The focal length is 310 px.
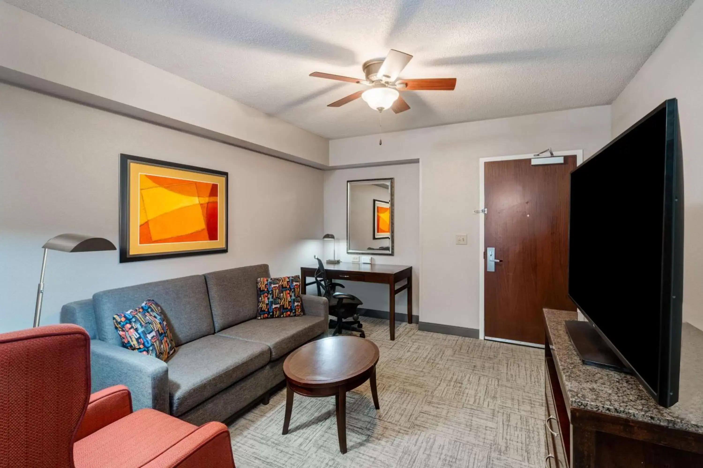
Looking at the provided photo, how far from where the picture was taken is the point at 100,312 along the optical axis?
1.96m

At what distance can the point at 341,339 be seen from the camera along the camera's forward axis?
7.79 feet

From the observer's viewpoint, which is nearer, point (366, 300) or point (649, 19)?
point (649, 19)

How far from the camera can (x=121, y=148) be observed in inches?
90.1

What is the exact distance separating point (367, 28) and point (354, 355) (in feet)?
6.75

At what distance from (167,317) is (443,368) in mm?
2354

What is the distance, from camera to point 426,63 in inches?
89.4

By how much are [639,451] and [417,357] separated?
2320mm

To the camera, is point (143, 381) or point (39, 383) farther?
point (143, 381)

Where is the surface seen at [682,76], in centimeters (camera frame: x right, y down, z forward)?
(187, -89, 175)

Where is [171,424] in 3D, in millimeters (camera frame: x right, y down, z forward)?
(-760, 804, 1309)

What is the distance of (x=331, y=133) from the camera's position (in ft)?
13.3

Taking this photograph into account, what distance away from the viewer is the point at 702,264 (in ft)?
5.11

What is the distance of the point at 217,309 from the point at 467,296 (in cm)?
267

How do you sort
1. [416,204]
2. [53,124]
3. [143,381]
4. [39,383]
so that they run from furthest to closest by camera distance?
[416,204]
[53,124]
[143,381]
[39,383]

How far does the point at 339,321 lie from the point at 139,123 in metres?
2.73

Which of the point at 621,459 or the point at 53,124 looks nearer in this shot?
the point at 621,459

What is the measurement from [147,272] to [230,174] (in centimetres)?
122

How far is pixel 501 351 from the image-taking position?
321cm

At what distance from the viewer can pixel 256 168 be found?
11.4ft

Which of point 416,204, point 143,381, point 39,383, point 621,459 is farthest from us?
point 416,204

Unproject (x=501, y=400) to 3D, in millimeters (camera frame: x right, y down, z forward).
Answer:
(1123, 1246, 2328)

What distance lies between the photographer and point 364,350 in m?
2.16
